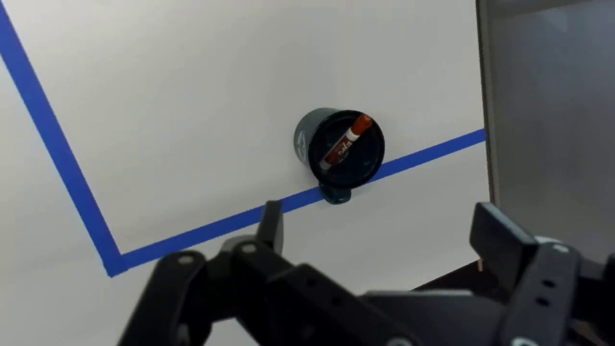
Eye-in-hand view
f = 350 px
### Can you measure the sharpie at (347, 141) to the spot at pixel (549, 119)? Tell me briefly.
1238 millimeters

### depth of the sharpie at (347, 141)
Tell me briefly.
449 millimeters or so.

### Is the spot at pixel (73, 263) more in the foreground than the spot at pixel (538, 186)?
yes

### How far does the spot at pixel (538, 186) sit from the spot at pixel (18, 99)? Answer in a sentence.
I get 1688 millimeters.

